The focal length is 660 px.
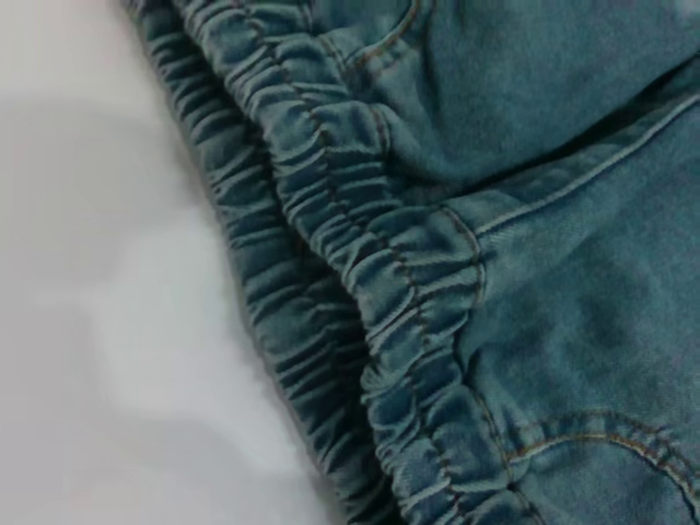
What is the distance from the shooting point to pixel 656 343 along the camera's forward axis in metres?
0.26

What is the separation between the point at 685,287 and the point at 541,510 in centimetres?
11.9

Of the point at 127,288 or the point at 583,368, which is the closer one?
the point at 127,288

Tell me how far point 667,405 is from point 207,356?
0.17m

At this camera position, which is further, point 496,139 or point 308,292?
point 496,139

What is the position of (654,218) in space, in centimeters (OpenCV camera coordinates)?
(12.9, -2.0, 27.8)

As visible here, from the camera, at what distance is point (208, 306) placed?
196 mm

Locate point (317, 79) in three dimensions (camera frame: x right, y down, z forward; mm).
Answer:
(-8, -58, 208)

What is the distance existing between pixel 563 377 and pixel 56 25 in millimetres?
198

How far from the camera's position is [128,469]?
0.582 feet

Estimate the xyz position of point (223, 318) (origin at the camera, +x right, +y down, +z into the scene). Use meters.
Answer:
(-0.035, 0.016, 0.197)

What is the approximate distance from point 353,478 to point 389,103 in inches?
4.75

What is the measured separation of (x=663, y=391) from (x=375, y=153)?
0.14 m

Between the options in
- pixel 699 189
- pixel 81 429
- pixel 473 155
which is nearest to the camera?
pixel 81 429

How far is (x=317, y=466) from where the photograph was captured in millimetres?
197

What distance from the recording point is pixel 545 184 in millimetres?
233

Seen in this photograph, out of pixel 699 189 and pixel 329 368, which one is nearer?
pixel 329 368

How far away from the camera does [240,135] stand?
0.20 metres

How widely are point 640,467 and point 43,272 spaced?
0.21 m

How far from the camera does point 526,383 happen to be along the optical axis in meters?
0.23

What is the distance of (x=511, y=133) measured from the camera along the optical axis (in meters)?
0.24

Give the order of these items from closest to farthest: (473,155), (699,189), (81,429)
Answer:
(81,429) < (473,155) < (699,189)

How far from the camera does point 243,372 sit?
0.644ft
